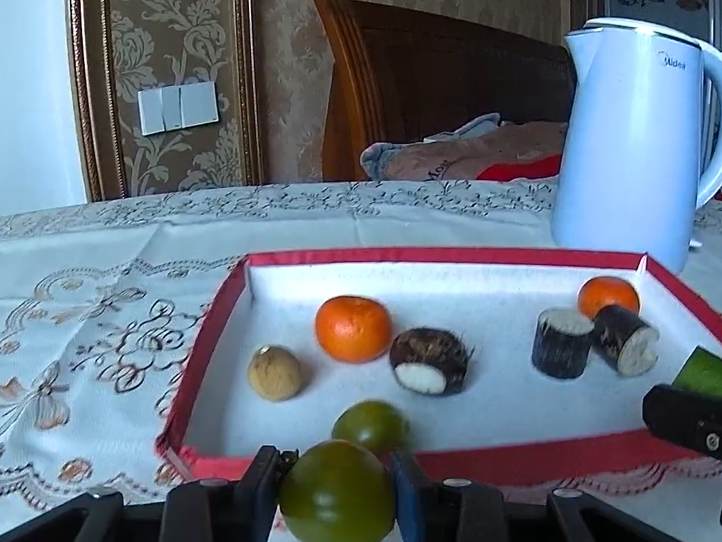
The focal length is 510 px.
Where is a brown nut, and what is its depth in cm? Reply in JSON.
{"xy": [276, 373], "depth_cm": 24.9}
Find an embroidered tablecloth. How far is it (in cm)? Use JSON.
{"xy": [1, 373], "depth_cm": 28.7}
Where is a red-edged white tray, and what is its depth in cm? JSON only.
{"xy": [510, 458], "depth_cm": 18.8}
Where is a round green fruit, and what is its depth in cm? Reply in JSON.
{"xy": [338, 496], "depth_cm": 12.4}
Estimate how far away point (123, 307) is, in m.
0.358
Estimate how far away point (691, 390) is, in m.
0.135
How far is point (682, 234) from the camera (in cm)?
39.7
